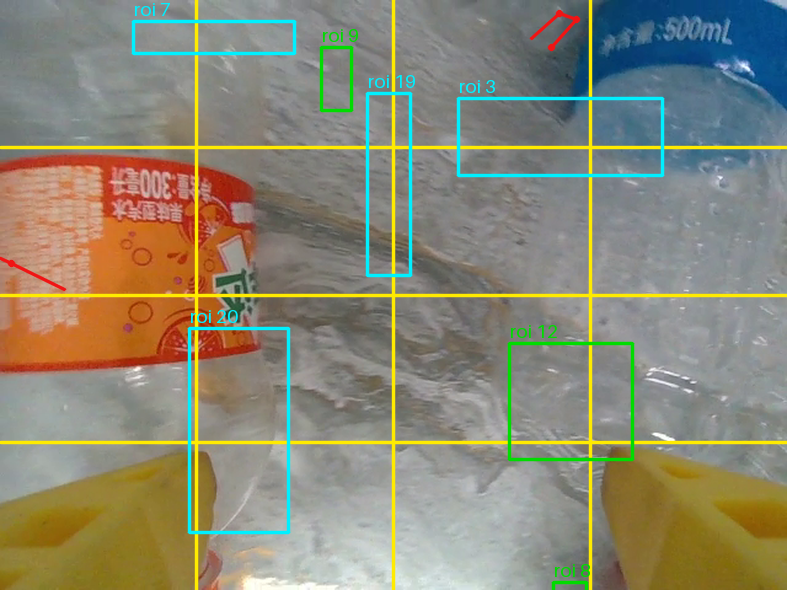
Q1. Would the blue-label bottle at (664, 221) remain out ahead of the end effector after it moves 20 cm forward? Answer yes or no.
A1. no

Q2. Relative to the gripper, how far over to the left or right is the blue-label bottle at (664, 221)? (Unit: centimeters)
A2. 9.5 cm right

